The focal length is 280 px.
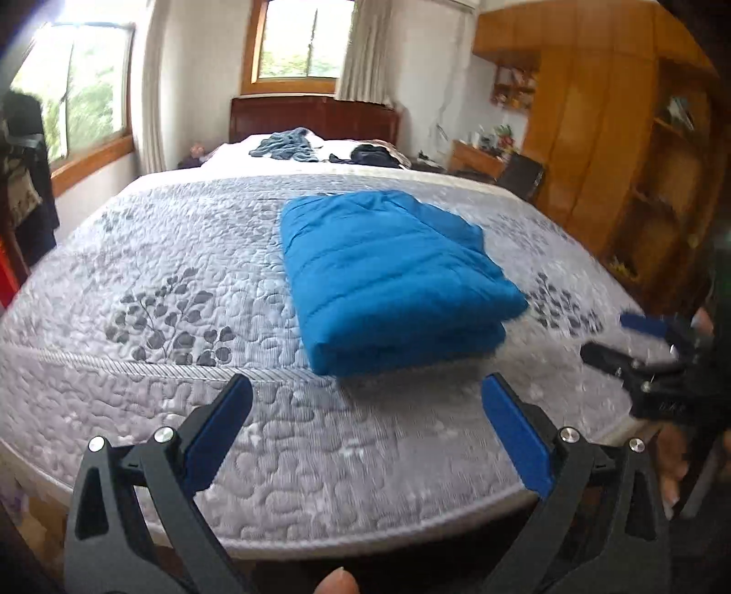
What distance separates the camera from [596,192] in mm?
1230

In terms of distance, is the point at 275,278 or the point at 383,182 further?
the point at 383,182

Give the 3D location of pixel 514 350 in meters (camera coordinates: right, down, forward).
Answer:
(0.191, 0.065, 0.323)

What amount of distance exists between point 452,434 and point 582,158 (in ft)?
6.606

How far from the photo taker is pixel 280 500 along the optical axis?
167 mm

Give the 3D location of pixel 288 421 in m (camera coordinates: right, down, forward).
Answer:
(-0.067, 0.106, 0.221)

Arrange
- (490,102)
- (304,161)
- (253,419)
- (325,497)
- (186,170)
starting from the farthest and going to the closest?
1. (490,102)
2. (304,161)
3. (186,170)
4. (253,419)
5. (325,497)

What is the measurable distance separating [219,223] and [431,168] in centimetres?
283.2

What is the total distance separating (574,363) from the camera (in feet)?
1.044

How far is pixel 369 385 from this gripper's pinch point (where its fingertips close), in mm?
141

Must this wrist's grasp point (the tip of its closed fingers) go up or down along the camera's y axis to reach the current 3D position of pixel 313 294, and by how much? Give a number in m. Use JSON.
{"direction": "up", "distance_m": 0.040}

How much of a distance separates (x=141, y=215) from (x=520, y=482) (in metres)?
0.800

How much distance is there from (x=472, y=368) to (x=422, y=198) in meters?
0.516

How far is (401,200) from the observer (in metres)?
0.357

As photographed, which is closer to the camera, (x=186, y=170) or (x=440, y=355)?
(x=440, y=355)

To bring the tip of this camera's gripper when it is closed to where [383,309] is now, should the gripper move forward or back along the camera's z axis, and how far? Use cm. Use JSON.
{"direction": "forward", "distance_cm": 9.7}

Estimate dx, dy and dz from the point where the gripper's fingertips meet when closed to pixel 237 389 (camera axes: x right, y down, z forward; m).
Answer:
(-0.051, 0.001, -0.031)

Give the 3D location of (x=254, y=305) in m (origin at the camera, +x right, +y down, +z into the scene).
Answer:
(-0.135, 0.006, 0.319)

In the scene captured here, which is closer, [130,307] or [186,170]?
[130,307]

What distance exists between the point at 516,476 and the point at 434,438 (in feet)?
0.308

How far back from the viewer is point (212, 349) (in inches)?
10.29

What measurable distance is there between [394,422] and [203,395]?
179mm

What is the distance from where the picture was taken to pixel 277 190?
2.014ft

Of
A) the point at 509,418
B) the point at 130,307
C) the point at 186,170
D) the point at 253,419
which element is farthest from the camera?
the point at 186,170

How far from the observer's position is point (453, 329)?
0.251 metres

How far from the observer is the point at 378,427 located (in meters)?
0.230

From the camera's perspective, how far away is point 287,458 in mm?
195
